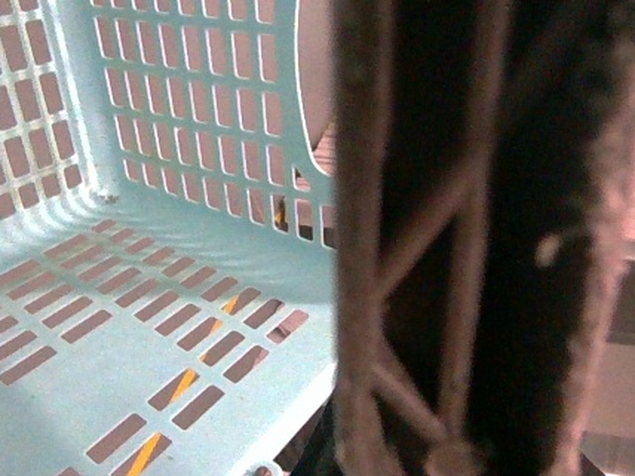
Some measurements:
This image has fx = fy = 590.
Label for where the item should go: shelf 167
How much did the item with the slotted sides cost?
The photo can't tell us what it cost.

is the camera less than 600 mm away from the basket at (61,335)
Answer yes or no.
yes

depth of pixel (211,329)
280 mm

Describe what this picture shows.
A close-up view looks into a pale, slotted plastic container, with a blurry dark ribbed object covering much of the right side.

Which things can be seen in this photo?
A pale plastic basket with slots, a dark ribbed object close to the camera, and an orange strip seen through the slots are in view.

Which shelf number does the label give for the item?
Shelf 167

